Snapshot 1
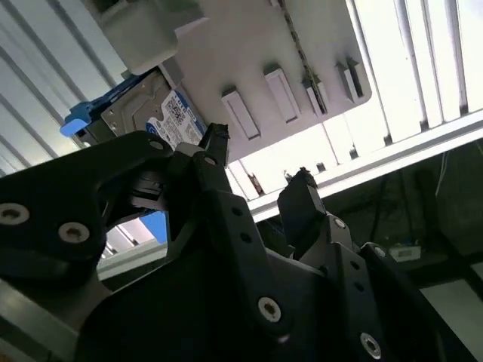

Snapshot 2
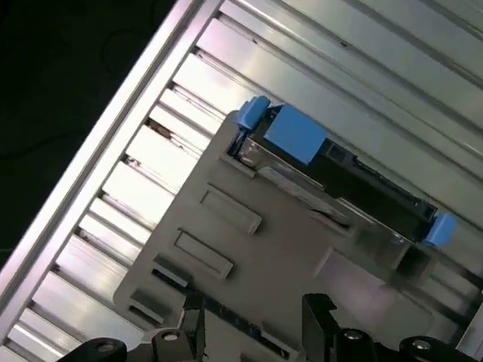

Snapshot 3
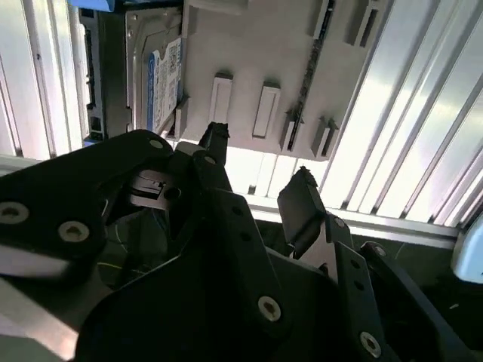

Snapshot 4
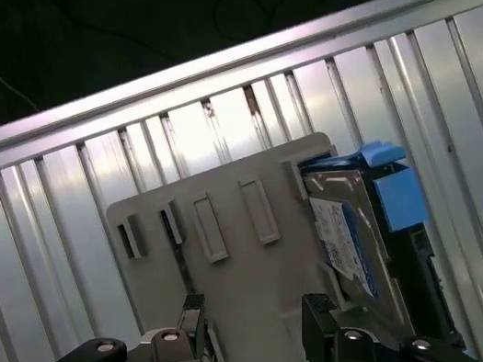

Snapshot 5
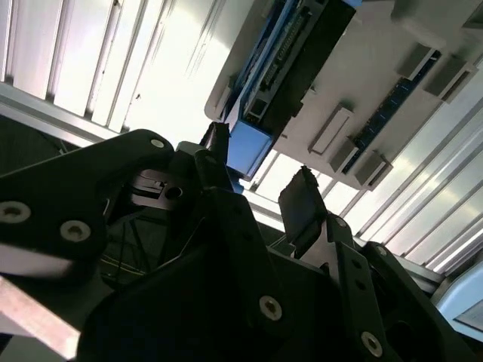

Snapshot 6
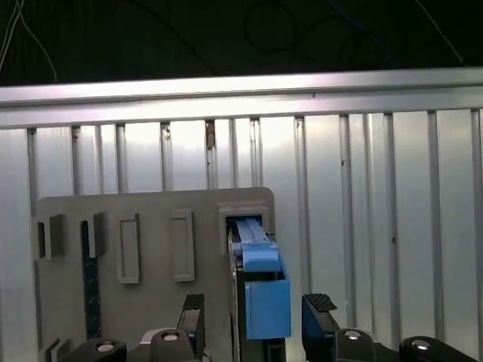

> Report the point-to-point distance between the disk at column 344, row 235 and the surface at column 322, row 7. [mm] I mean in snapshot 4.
1123 mm.
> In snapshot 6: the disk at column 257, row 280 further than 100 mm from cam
Yes.
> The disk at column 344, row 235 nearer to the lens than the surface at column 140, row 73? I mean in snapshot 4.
Yes.
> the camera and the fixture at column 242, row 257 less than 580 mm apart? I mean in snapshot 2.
Yes.
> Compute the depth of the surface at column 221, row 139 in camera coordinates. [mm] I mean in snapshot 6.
324 mm.
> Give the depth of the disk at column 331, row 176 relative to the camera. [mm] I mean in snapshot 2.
183 mm.
